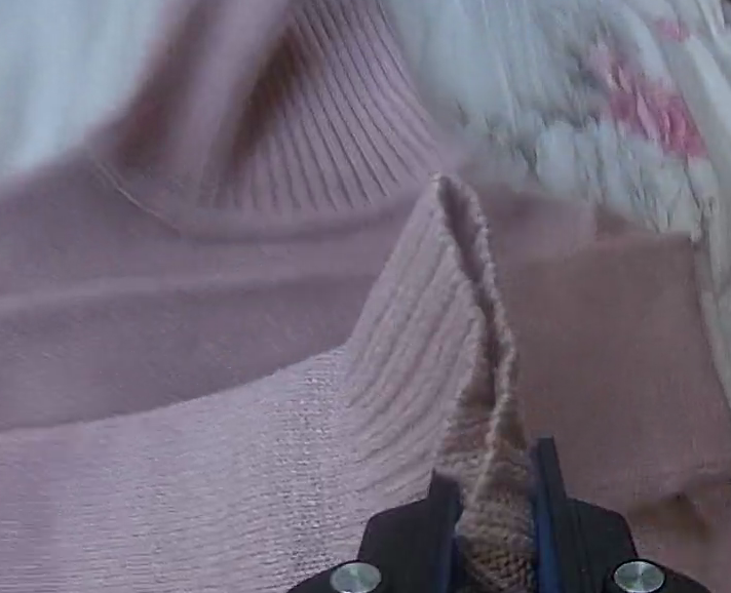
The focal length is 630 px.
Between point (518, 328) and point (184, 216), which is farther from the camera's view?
point (518, 328)

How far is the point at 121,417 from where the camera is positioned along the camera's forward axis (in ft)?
0.704

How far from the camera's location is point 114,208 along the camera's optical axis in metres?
0.235

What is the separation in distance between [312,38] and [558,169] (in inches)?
6.45

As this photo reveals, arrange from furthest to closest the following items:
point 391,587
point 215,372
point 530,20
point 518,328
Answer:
point 530,20 > point 518,328 > point 215,372 > point 391,587

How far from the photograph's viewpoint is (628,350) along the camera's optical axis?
31.3cm

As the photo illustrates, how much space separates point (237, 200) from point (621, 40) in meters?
0.368

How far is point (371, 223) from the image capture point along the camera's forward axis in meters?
0.281

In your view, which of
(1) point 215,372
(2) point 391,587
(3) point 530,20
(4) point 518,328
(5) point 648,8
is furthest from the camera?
(5) point 648,8

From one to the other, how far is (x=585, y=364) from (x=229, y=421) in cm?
17.7

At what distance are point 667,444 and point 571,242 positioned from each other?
12.2 centimetres

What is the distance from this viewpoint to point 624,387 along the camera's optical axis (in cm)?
30.2

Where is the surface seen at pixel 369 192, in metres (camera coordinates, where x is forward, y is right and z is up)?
(0.286, 0.001, 0.048)

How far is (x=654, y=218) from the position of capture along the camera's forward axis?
0.375 meters

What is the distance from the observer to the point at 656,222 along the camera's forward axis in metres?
0.375

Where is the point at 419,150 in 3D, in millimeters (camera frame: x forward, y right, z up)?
(296, 25, 70)

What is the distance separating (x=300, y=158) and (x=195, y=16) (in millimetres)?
84

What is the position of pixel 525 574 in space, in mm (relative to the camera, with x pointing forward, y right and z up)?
(96, 25, -47)

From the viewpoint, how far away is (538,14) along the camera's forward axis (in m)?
0.418

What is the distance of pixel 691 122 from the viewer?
450 mm

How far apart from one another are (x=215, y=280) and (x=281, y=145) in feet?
0.240

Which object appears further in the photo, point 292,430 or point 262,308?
point 262,308

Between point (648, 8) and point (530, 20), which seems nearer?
point (530, 20)
